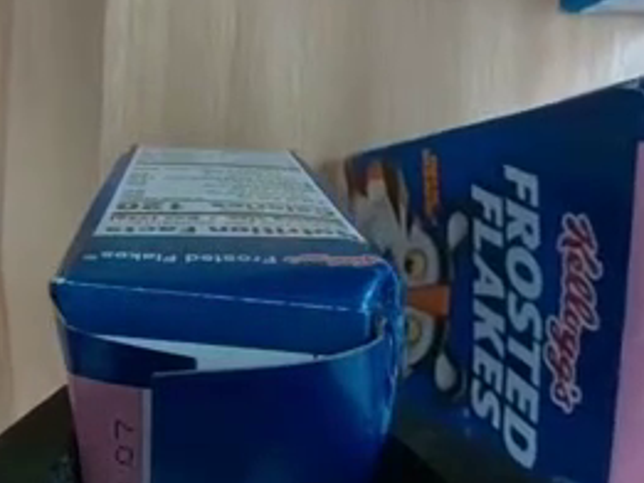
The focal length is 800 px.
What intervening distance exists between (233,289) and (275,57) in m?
0.163

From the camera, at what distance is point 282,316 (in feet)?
0.277

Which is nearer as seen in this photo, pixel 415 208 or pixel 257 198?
pixel 257 198

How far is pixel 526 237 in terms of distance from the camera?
15.3 cm

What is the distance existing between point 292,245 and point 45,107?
0.183 metres

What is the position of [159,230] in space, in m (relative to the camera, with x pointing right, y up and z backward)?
(-0.021, 0.001, -0.102)

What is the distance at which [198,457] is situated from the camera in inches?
3.19

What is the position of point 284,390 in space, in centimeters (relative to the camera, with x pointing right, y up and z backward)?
(-0.4, -1.5, -8.2)

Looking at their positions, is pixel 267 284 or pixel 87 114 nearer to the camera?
pixel 267 284

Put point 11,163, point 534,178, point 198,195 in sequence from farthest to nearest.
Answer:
1. point 11,163
2. point 534,178
3. point 198,195

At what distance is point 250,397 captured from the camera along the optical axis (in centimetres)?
8.1

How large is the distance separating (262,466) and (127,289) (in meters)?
0.023

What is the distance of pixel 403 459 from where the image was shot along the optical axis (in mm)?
87

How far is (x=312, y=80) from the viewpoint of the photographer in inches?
9.48

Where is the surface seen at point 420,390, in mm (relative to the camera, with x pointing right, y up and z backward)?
(20, -32, -178)

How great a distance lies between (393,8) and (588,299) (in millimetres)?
139

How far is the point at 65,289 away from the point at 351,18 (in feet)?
0.598

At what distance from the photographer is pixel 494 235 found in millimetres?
161

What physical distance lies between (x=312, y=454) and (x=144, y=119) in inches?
6.16

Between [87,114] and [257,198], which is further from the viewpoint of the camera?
[87,114]

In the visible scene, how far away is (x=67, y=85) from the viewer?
10.10 inches

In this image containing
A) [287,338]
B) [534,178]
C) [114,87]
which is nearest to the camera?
[287,338]

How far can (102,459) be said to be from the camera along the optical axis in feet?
0.266
